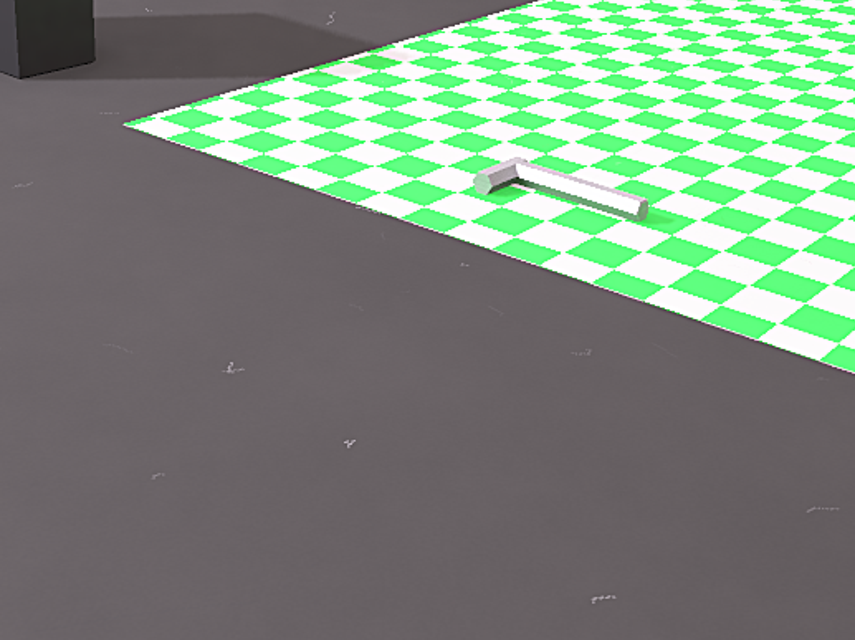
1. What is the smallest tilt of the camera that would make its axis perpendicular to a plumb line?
26°.
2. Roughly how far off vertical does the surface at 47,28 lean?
0°.
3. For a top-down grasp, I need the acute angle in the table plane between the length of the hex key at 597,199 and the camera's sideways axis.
39°.
